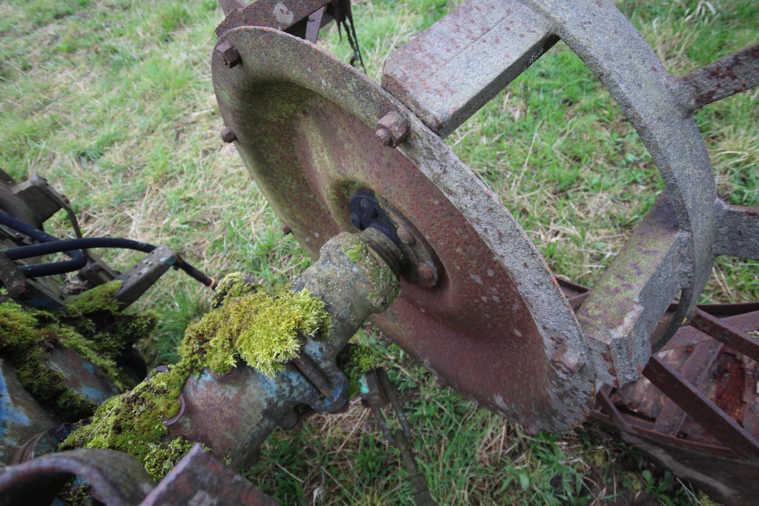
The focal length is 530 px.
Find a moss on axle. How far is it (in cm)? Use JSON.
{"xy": [203, 348], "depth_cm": 67.8}
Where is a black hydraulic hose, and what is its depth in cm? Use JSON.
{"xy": [91, 245], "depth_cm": 90.9}
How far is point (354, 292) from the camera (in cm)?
72.7
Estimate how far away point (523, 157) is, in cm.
133.1
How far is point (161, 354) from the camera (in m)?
1.16
